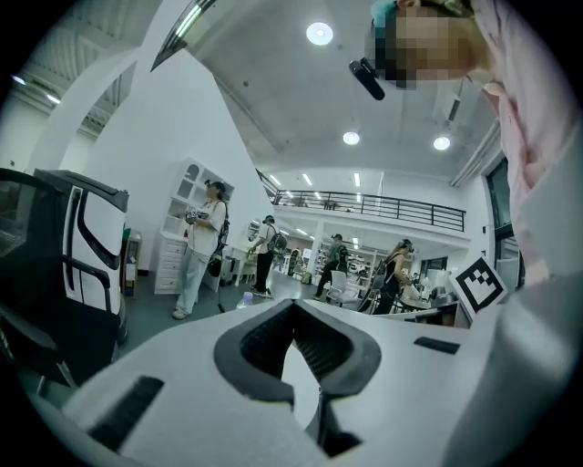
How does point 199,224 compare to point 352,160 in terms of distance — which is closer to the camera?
point 199,224

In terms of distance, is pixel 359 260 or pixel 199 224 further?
pixel 359 260

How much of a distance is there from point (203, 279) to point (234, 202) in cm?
161.3

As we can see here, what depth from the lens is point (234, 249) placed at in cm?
282.1

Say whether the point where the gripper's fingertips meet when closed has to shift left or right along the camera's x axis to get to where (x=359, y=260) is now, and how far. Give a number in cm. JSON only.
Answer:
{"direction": "right", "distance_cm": 248.9}

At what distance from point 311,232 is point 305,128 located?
14.937 feet

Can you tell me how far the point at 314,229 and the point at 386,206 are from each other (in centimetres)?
297.0

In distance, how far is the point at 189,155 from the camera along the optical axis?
167.8cm

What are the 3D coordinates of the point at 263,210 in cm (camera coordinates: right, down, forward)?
(-71.1, -57.6, 352.1)

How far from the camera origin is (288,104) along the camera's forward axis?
13.503 feet

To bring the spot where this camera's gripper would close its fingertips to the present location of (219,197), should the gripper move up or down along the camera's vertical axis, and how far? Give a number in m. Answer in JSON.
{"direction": "up", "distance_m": 0.496}

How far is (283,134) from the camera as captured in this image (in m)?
5.536

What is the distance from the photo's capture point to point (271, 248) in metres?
2.624

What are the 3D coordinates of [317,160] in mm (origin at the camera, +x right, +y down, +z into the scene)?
(1165, -3173, 5566)

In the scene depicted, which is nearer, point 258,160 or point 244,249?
point 244,249

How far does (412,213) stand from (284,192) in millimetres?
5473

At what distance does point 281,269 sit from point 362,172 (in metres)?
5.300

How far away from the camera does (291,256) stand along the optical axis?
17.724 ft

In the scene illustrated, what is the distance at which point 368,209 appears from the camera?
457.9 centimetres

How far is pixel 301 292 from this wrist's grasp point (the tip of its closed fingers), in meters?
3.650

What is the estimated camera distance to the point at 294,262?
5351 millimetres

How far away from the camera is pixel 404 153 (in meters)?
4.077

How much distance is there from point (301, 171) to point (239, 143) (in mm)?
4112

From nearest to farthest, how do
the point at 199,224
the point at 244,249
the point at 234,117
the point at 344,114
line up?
the point at 199,224
the point at 244,249
the point at 344,114
the point at 234,117

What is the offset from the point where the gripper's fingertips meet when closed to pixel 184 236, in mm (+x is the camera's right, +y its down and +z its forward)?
(-1657, 16, 1706)

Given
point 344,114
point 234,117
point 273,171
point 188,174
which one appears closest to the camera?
point 188,174

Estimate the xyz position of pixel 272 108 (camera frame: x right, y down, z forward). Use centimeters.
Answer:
(-72.8, -497.0, 440.4)
